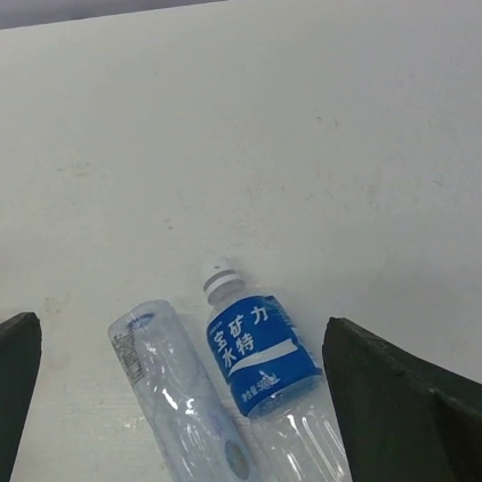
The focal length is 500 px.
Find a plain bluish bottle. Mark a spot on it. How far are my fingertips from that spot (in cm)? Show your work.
Where the fingertips would meet: pixel (180, 322), depth ≈ 14.9 cm
Plain bluish bottle: pixel (202, 446), depth ≈ 35.1 cm
Forward = object depth - fingertip depth = 35.1 - 14.9 = 20.2 cm
Right of the fingertips ≈ 1.2 cm
Down from the fingertips ≈ 11.2 cm
Straight-line distance = √(forward² + right² + down²) = √(20.2² + 1.2² + 11.2²) = 23.1 cm
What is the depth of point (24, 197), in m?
0.50
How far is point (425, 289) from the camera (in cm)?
38.8
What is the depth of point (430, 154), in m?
0.43
